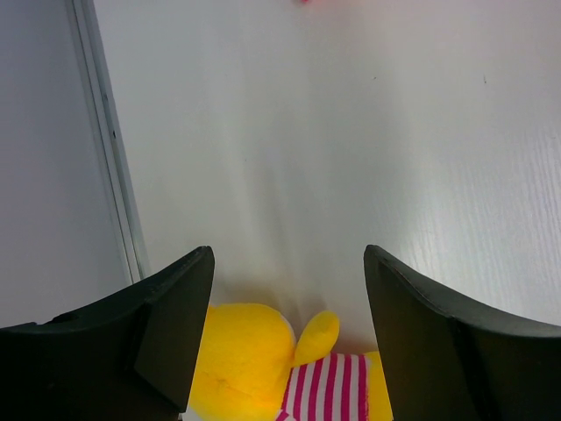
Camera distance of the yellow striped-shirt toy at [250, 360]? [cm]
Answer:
25.9 centimetres
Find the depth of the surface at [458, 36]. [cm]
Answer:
27.5 centimetres
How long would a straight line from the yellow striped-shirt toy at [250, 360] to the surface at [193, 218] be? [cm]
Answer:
15.8 centimetres
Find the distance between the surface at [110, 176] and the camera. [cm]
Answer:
42.3 centimetres
